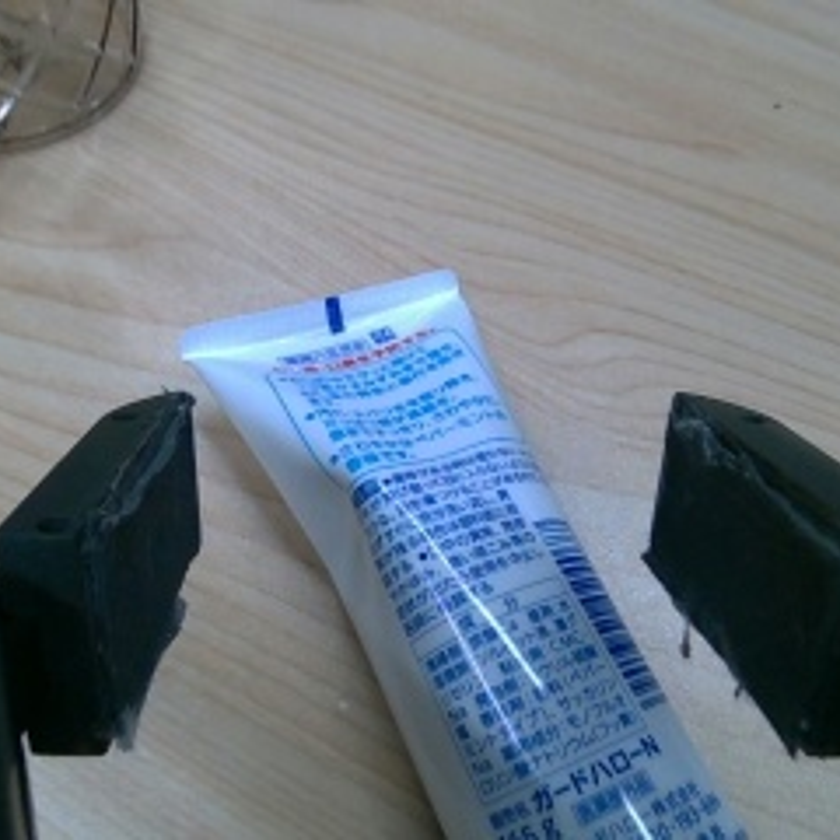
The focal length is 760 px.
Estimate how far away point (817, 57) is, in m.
0.22
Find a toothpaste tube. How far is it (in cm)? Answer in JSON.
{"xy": [348, 376], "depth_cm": 14.8}
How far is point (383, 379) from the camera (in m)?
0.15
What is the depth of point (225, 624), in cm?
14.3
